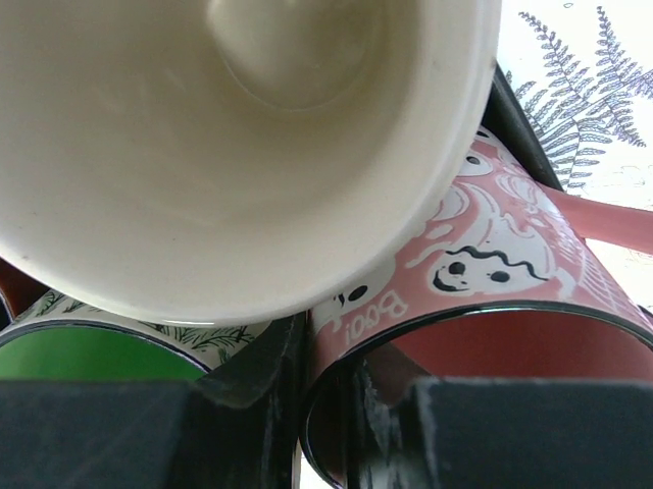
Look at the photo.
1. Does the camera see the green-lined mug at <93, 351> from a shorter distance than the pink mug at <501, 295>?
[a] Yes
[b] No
b
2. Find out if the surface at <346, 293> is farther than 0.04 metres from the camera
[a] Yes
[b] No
a
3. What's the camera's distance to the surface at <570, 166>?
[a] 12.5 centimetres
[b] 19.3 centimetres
b
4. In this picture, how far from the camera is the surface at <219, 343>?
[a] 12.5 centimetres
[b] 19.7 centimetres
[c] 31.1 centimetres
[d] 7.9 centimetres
a
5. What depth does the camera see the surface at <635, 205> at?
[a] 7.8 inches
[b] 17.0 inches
a
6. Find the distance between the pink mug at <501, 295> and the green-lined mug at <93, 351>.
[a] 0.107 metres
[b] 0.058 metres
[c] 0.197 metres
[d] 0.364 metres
a
